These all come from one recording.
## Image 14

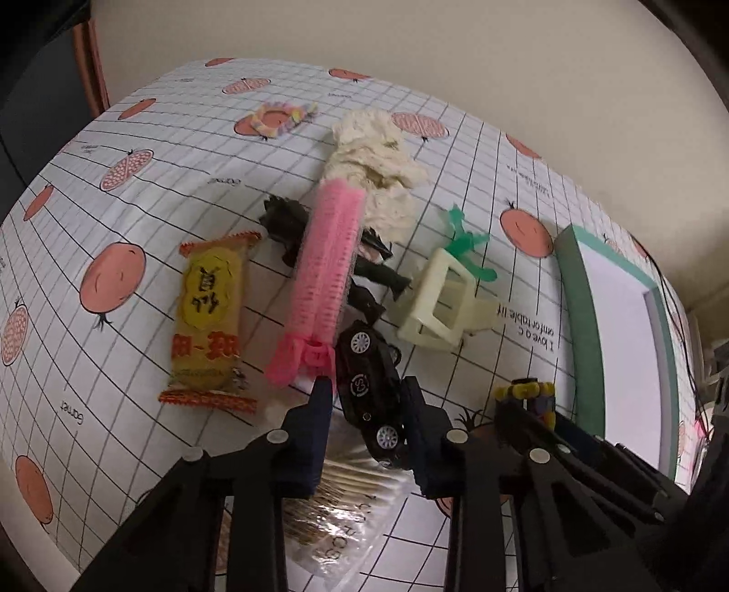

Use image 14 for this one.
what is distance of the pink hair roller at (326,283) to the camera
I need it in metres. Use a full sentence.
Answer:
The distance between the lens and the pink hair roller at (326,283) is 0.130 m.
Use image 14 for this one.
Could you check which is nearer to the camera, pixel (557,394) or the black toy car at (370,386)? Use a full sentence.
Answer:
Between pixel (557,394) and the black toy car at (370,386), the one more in the foreground is the black toy car at (370,386).
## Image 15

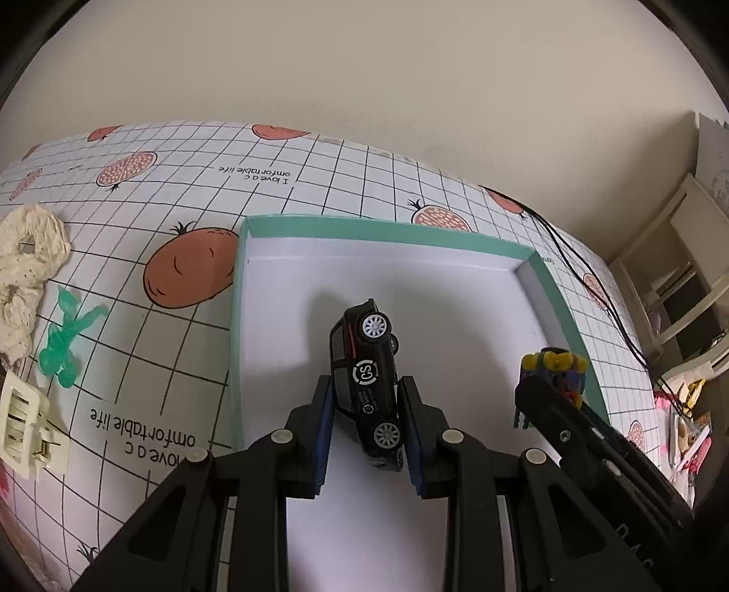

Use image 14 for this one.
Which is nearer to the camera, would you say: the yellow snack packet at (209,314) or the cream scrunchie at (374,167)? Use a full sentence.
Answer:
Between the yellow snack packet at (209,314) and the cream scrunchie at (374,167), the one more in the foreground is the yellow snack packet.
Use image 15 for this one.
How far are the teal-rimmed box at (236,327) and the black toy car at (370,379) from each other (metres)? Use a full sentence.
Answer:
A straight line from the teal-rimmed box at (236,327) to the black toy car at (370,379) would be 0.063 m long.
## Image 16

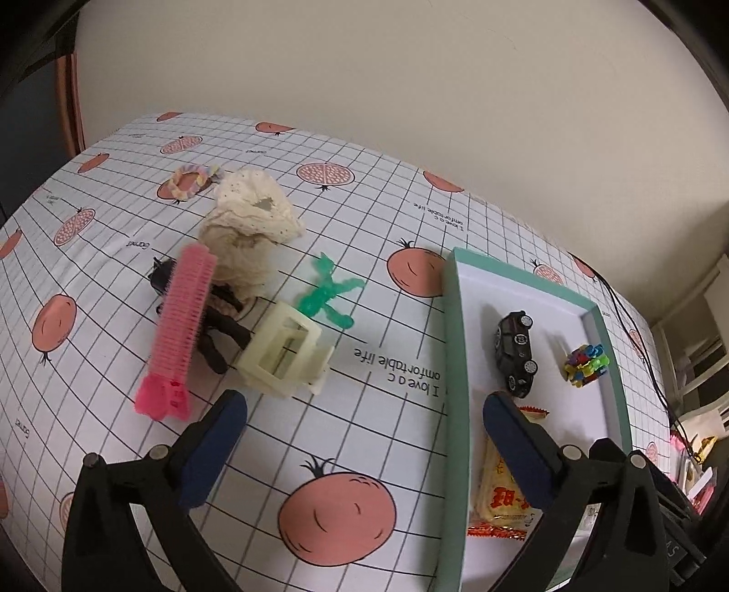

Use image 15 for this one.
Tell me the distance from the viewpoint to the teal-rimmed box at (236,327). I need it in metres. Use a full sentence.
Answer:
The distance from the camera to the teal-rimmed box at (236,327) is 0.116 m.
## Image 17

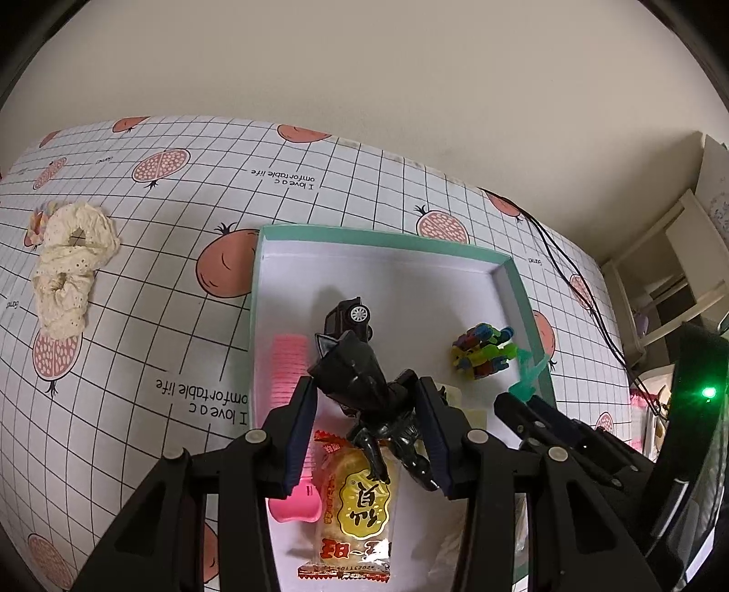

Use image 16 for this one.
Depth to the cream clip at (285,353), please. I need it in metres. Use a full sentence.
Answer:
From where the picture was taken, the cream clip at (285,353) is about 0.162 m away.
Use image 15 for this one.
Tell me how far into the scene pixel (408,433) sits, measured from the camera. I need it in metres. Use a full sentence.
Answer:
Seen from the camera, pixel (408,433) lies at a depth of 0.089 m.
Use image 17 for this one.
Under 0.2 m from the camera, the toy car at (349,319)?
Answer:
yes
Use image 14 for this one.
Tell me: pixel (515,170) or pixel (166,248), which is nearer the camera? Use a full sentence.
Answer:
Comparing pixel (515,170) and pixel (166,248), the smaller distance from the camera belongs to pixel (166,248).
